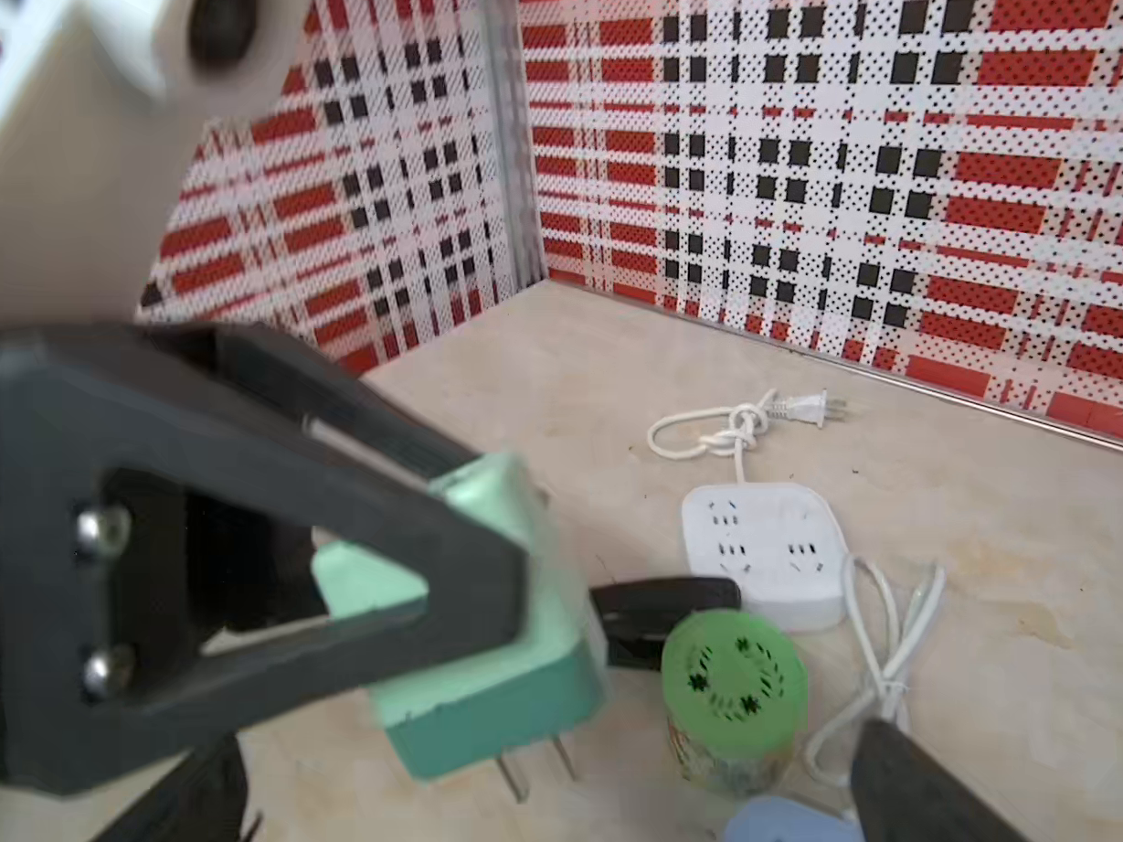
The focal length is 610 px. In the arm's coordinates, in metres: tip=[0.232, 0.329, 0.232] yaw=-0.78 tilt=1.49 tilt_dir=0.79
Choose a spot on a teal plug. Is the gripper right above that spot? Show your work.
Teal plug: pixel (490, 702)
Where the gripper would land: below the image
Gap right in the image ≈ -0.007 m
Gap up in the image ≈ 0.010 m
Image right, in the arm's axes = (cos(yaw), sin(yaw)) = (cos(-0.78), sin(-0.78)) = (0.711, -0.703)
Image up, in the arm's axes = (-sin(yaw), cos(yaw)) = (0.703, 0.711)
Move = gap right × image right + gap up × image up = -0.007 × (0.711, -0.703) + 0.010 × (0.703, 0.711) = (0.002, 0.012) m
Goal = tip + move = (0.232, 0.329) + (0.002, 0.012) = (0.234, 0.341) m
Distance to move = √(0.002² + 0.012²) = 0.012 m
Lined up (within 0.02 m)? 0.012 < 0.02, so yes
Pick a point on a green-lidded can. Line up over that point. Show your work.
Green-lidded can: pixel (734, 668)
Where the gripper would land: below the image
Gap right in the image ≈ 0.081 m
Gap up in the image ≈ 0.135 m
Image right, in the arm's axes = (cos(yaw), sin(yaw)) = (cos(-0.78), sin(-0.78)) = (0.711, -0.703)
Image up, in the arm's axes = (-sin(yaw), cos(yaw)) = (0.703, 0.711)
Move = gap right × image right + gap up × image up = 0.081 × (0.711, -0.703) + 0.135 × (0.703, 0.711) = (0.152, 0.039) m
Goal = tip + move = (0.232, 0.329) + (0.152, 0.039) = (0.384, 0.368) m
Distance to move = √(0.152² + 0.039²) = 0.157 m
Lined up before moving (within 0.02 m)? 0.157 ≥ 0.02, so no
